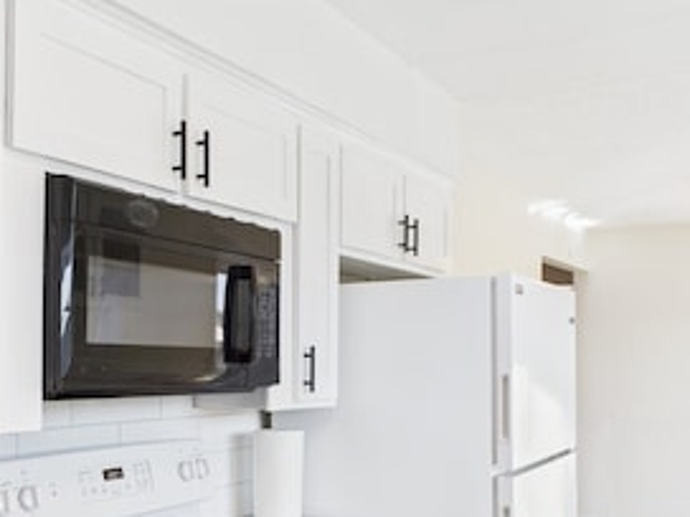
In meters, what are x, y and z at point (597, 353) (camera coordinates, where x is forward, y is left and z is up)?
(6.86, -1.96, -0.76)

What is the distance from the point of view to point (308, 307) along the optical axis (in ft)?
7.83

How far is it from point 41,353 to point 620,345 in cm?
589

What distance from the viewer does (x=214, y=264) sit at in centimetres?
201

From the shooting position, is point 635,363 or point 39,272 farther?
point 635,363

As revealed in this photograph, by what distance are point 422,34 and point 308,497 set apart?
1.47m

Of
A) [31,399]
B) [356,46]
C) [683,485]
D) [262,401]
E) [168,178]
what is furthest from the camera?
[683,485]

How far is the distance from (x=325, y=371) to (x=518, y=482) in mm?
614

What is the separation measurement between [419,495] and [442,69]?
1503 millimetres

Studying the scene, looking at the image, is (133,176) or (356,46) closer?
(133,176)

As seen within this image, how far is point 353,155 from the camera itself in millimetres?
2684

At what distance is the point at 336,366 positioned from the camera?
2.51 m

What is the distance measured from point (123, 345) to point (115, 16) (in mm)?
651

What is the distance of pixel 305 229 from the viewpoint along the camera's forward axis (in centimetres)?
239

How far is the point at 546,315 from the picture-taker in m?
2.65

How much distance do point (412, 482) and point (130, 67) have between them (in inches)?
52.9

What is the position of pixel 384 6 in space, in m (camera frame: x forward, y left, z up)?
(2.60, -0.11, 0.70)

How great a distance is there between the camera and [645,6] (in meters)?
2.68

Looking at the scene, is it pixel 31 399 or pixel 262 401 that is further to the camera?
pixel 262 401

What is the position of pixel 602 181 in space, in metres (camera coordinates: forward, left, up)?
(5.12, -1.45, 0.41)

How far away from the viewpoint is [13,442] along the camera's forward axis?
72.8 inches

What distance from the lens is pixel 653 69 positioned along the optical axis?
323cm

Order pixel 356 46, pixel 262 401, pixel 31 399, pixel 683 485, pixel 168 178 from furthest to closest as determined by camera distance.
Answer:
pixel 683 485 > pixel 356 46 > pixel 262 401 > pixel 168 178 > pixel 31 399
